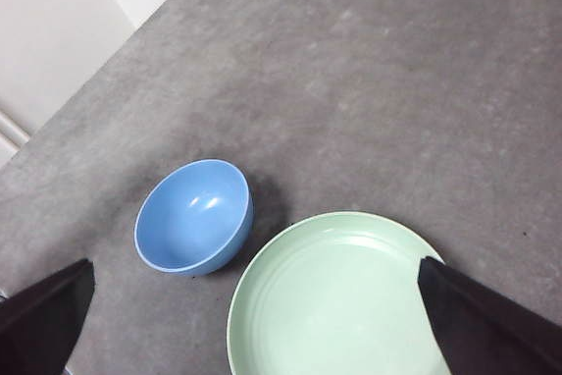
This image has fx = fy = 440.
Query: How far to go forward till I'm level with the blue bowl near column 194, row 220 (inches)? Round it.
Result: Approximately 14 in.
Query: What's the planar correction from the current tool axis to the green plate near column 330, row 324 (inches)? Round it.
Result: Right: 3 in and down: 8 in.
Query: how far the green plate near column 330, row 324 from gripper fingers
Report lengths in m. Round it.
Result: Approximately 0.30 m.
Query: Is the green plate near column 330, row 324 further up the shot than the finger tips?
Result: No.
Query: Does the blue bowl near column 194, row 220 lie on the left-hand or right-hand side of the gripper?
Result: Left.
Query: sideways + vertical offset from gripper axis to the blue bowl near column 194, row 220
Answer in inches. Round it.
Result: Left: 3 in and down: 7 in.
